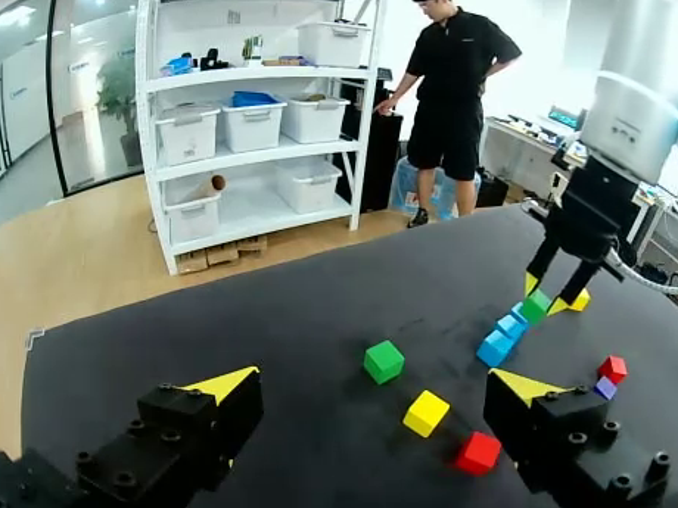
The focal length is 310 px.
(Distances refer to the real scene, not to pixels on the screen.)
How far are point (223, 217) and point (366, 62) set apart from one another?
3.632ft

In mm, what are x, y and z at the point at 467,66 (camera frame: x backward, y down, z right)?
(-1197, -907, 590)

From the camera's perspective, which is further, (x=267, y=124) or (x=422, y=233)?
(x=267, y=124)

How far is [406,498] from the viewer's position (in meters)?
0.202

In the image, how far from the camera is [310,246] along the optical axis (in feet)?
5.704

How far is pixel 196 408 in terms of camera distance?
6.8 cm

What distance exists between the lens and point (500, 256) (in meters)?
0.526

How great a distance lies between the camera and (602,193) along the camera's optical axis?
0.663 feet

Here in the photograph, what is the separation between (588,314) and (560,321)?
84mm

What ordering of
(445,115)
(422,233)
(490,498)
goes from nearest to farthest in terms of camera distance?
1. (490,498)
2. (422,233)
3. (445,115)

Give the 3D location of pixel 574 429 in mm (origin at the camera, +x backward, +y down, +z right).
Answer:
(-53, 46, 59)

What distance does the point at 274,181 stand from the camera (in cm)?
187.9

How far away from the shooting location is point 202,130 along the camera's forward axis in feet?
3.874

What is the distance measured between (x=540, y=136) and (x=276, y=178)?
6.844 feet

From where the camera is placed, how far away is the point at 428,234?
565 mm

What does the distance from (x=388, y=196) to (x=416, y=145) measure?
1.593 ft

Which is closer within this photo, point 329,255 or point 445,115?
point 329,255

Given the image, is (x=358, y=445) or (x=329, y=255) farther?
(x=329, y=255)

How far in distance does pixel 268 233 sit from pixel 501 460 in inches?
67.64

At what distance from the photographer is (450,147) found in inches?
59.07

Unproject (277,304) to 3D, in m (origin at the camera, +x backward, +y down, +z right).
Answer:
(-0.391, 0.064, -0.079)

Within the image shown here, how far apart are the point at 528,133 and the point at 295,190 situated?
191.1 cm

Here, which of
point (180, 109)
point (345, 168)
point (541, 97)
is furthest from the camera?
point (541, 97)
